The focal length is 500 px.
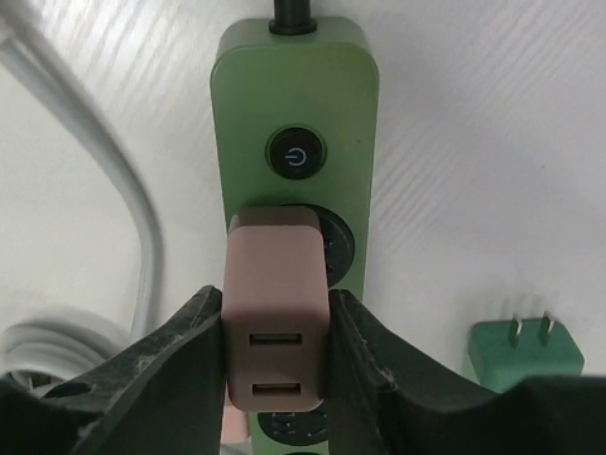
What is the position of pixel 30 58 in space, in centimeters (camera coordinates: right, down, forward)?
(-8.3, -5.2, 14.8)

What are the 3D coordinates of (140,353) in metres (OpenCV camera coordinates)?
(-0.029, 0.022, 0.087)

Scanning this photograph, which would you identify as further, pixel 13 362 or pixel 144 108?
pixel 13 362

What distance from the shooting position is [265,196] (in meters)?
0.153

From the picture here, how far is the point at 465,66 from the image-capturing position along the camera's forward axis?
0.526ft

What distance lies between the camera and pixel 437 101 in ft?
0.548

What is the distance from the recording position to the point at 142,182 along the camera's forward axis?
180 mm

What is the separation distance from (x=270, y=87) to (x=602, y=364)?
22.2cm

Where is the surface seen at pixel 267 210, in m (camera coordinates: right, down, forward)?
(-0.011, -0.005, 0.147)

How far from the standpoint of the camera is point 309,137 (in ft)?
0.464

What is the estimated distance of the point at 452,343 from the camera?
235 millimetres

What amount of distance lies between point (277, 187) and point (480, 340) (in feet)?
0.405

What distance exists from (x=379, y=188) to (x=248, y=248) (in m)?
0.072

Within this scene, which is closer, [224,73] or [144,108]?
[224,73]

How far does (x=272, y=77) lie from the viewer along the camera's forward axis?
13.3 cm

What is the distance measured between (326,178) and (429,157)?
49mm

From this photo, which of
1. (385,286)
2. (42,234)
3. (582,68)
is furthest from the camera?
(385,286)

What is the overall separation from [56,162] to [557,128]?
6.97 inches

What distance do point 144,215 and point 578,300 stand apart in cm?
18.9

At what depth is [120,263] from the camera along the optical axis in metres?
0.201

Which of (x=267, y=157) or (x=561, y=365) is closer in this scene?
(x=267, y=157)

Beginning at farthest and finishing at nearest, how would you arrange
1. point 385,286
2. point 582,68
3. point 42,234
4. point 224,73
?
point 385,286 → point 42,234 → point 582,68 → point 224,73

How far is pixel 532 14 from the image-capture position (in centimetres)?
15.2
